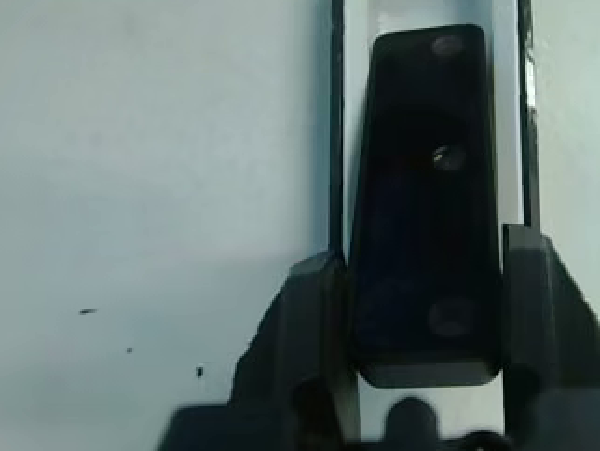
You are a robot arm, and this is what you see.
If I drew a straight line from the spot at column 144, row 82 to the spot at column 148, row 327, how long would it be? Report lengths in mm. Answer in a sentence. Between the spot at column 144, row 82 and the spot at column 148, row 327, the distance is 64 millimetres.
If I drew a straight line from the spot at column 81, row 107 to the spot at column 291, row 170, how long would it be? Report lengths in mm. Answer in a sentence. Between the spot at column 81, row 107 and the spot at column 291, row 170, the distance is 56 millimetres.
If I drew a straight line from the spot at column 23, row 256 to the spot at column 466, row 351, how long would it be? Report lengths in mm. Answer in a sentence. Between the spot at column 23, row 256 and the spot at column 466, row 351, the distance is 115 millimetres.
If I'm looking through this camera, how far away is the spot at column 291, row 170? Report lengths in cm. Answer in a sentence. The camera sees the spot at column 291, row 170 at a depth of 15.3 centimetres.
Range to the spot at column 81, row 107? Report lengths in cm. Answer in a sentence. The spot at column 81, row 107 lies at roughly 16.2 centimetres from the camera.
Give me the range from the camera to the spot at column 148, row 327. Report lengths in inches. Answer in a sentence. The z-distance from the camera to the spot at column 148, row 327 is 5.9 inches.
